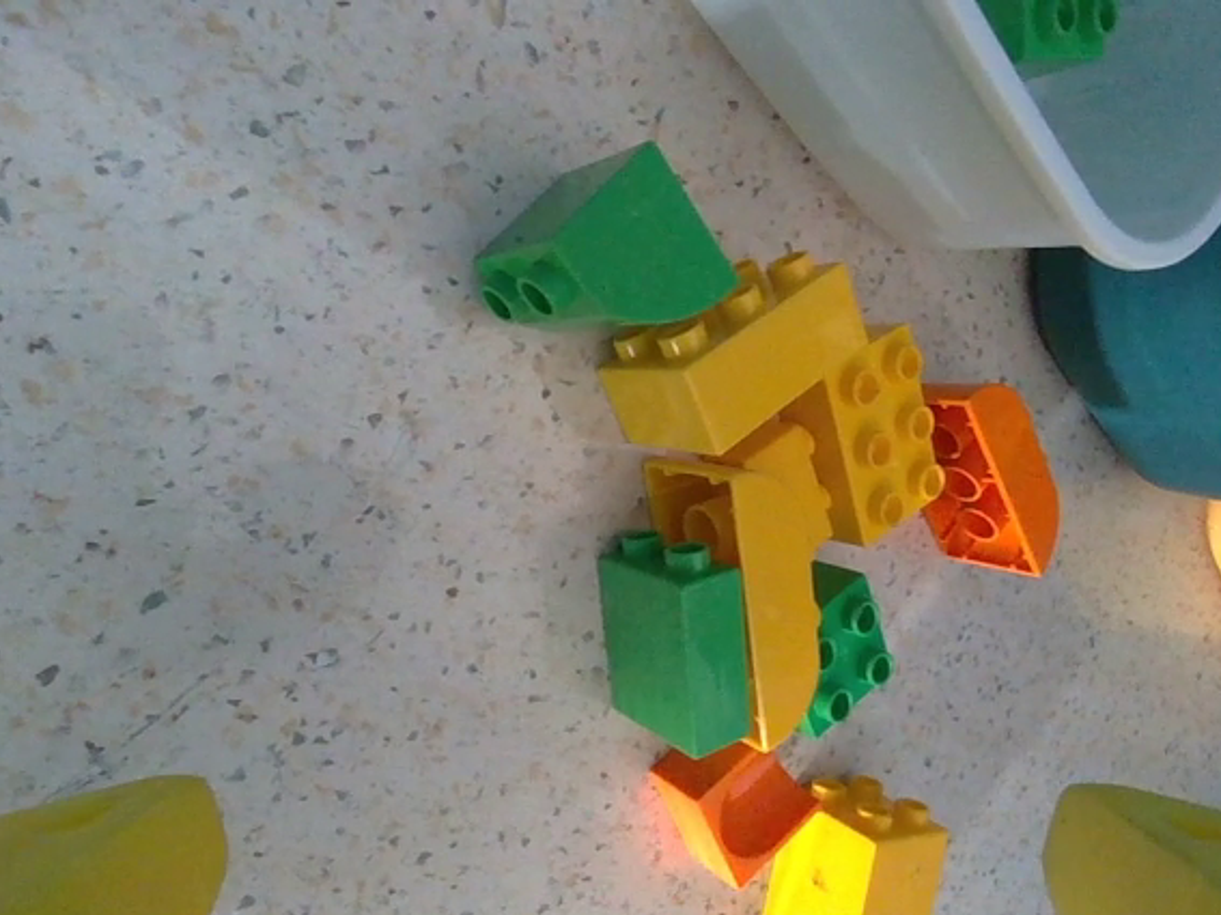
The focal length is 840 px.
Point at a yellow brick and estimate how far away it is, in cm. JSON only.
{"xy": [690, 386], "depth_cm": 15.7}
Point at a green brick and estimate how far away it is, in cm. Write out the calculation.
Location: (612, 248)
Endpoints: (509, 320), (693, 207)
Size in the image = sqrt((693 - 509)^2 + (320 - 207)^2) = 216 px
Real size: about 3.9 cm
Depth = focal length * real size / size in the image = 840 * 3.9 / 216 = 15.2 cm
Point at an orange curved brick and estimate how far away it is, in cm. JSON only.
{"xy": [995, 515], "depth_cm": 23.1}
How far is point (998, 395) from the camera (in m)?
0.211
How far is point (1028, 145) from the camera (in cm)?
14.9
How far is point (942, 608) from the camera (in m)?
0.263
